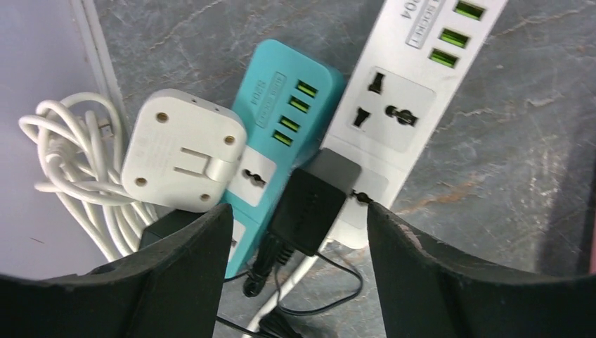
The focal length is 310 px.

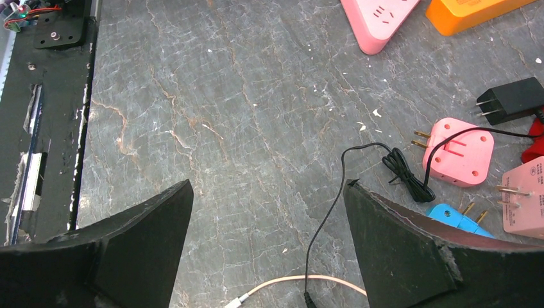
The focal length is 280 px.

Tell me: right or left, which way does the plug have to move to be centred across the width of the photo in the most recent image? left
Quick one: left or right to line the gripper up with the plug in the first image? left
